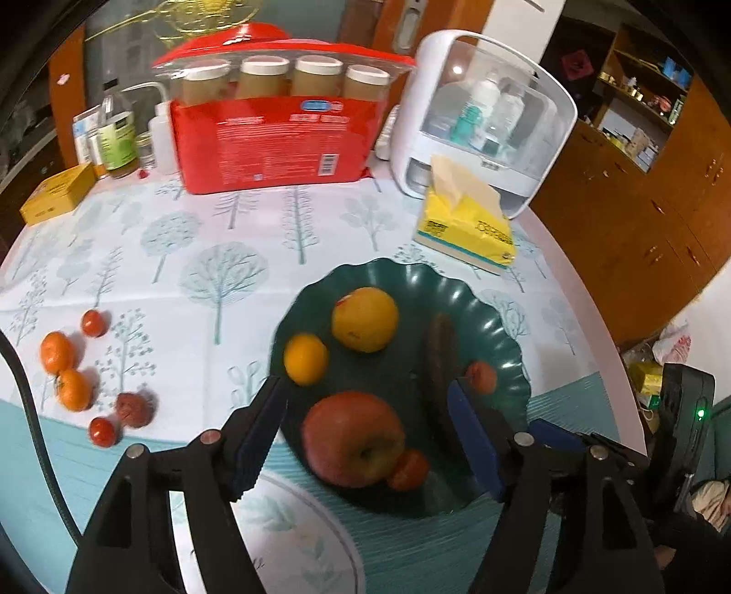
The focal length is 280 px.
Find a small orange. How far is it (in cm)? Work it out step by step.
Position in the image: (305, 358)
Endpoints: (305, 333), (305, 386)
Span in pixels = 386 - 333 = 53 px
Physical span: about 4.0 cm
Distance = focal length * physical span / span in pixels = 280 * 4.0 / 53 = 21.1 cm
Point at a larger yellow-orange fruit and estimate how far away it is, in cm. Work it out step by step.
Position in the image: (365, 318)
Endpoints: (335, 304), (395, 334)
Span in pixels = sqrt((395 - 335)^2 + (334 - 304)^2) = 67 px
Physical span: about 5.5 cm
Distance = focal length * physical span / span in pixels = 280 * 5.5 / 67 = 23.0 cm
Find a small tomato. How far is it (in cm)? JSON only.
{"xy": [408, 469], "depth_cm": 17.1}
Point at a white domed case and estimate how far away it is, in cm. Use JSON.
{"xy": [484, 123], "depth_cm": 34.9}
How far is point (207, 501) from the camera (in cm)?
5.0
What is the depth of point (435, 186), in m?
0.343
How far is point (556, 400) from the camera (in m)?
0.270
